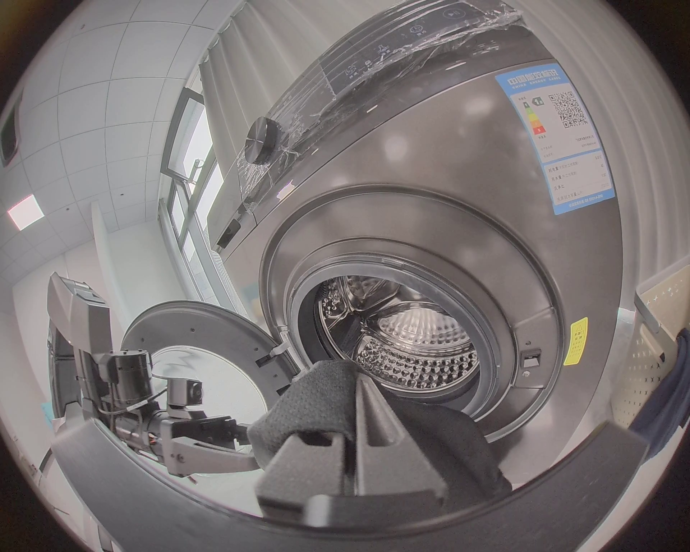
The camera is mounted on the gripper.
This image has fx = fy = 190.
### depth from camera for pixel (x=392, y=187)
14.5 cm

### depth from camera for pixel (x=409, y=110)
10.9 cm

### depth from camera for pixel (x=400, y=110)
11.2 cm

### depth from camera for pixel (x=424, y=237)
15.5 cm

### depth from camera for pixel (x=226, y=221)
28.6 cm

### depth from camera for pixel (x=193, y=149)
154.7 cm

